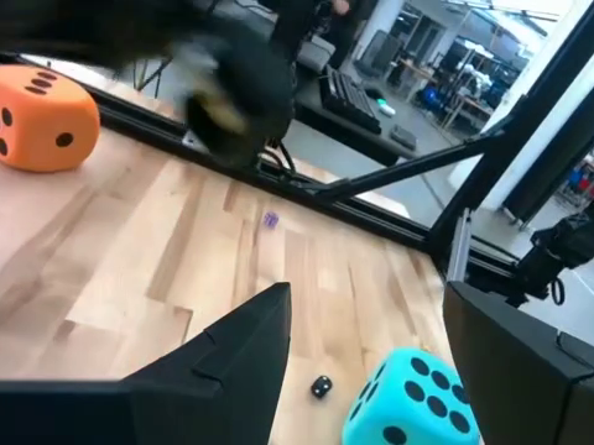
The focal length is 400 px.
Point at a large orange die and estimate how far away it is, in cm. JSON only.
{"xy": [36, 118], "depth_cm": 36.9}
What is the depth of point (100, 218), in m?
0.396
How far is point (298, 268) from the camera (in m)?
0.488
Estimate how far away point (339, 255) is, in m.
0.559
